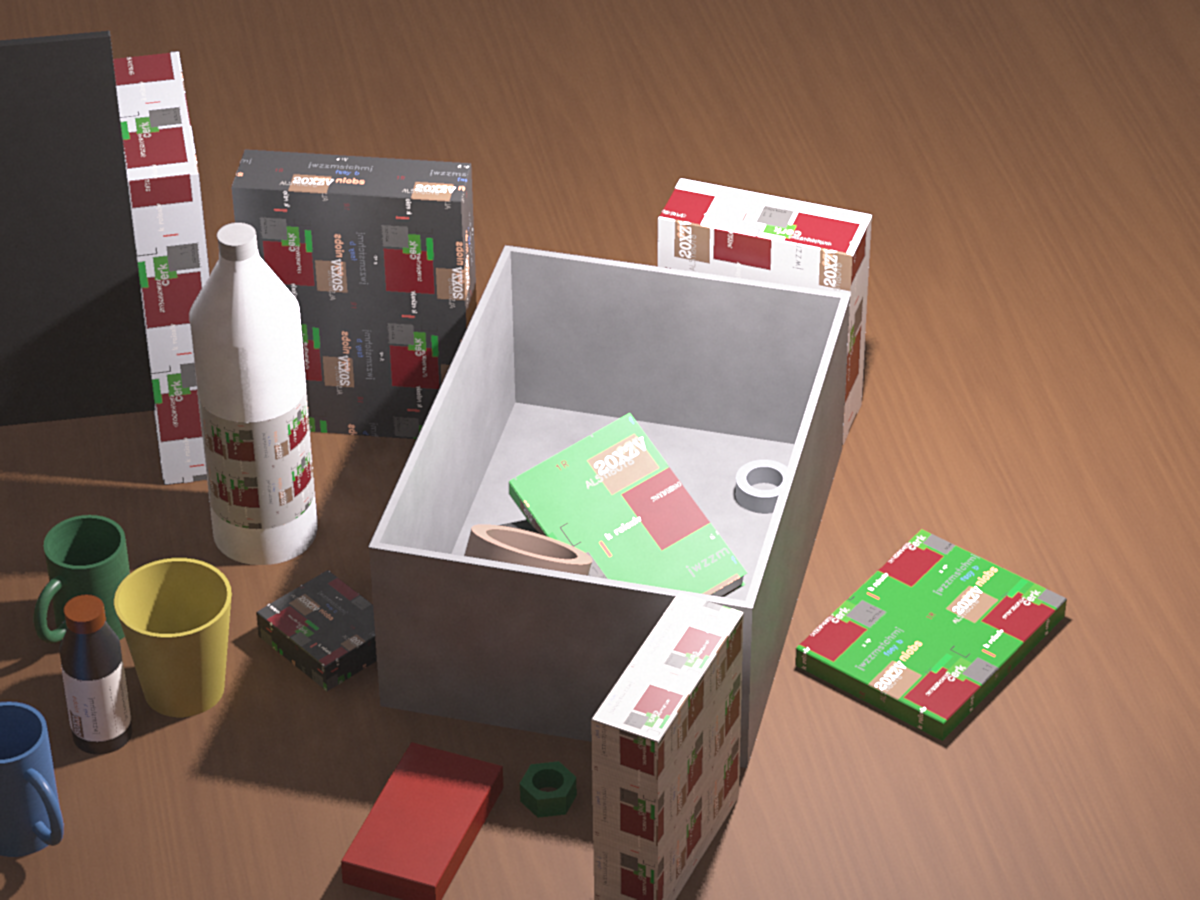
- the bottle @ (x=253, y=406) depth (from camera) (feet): 9
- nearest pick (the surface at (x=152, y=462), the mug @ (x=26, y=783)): mug @ (x=26, y=783)
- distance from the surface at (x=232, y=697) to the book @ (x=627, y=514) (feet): 1
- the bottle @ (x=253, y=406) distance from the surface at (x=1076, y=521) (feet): 2
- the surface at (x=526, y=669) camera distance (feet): 8
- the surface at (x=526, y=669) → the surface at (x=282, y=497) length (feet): 1
